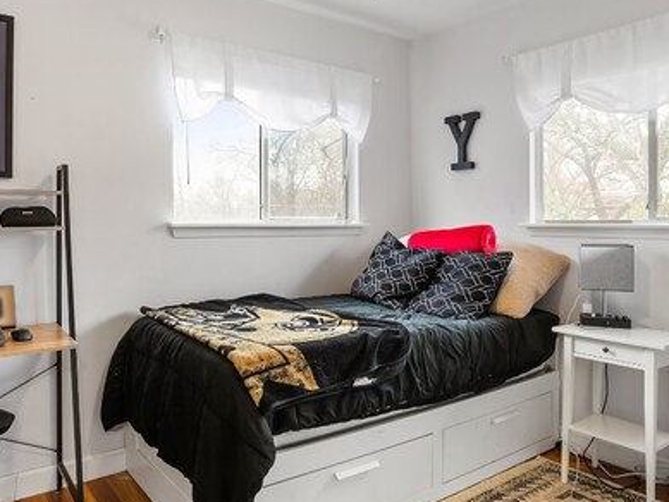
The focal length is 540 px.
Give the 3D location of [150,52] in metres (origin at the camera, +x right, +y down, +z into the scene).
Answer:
(-0.93, -1.01, 2.65)

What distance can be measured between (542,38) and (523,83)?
0.27 meters

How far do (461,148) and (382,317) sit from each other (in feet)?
4.64

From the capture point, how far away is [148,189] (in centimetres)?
268

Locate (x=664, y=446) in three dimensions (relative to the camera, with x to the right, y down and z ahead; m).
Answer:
(1.38, 0.81, 2.38)

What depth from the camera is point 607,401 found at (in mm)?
2864

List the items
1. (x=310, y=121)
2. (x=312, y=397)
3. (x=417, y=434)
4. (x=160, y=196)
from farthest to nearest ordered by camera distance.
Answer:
(x=310, y=121), (x=160, y=196), (x=417, y=434), (x=312, y=397)

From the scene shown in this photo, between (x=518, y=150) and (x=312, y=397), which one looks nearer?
(x=312, y=397)

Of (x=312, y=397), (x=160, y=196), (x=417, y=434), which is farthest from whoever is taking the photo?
(x=160, y=196)

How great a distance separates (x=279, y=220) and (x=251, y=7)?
4.05 feet

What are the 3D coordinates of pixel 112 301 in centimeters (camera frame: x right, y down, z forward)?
(-107, 24, 259)

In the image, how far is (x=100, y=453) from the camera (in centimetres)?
261

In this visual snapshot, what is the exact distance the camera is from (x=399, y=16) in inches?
133

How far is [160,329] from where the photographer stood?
2322 millimetres

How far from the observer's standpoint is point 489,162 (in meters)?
3.35

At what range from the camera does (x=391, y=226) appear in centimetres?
378

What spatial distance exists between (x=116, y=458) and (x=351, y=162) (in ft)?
7.20

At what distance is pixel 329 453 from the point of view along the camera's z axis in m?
2.03

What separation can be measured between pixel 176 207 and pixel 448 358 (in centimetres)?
156

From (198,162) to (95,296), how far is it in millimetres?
884

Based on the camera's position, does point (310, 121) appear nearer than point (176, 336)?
No

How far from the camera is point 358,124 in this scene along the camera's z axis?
347 centimetres

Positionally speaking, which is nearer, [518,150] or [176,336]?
[176,336]
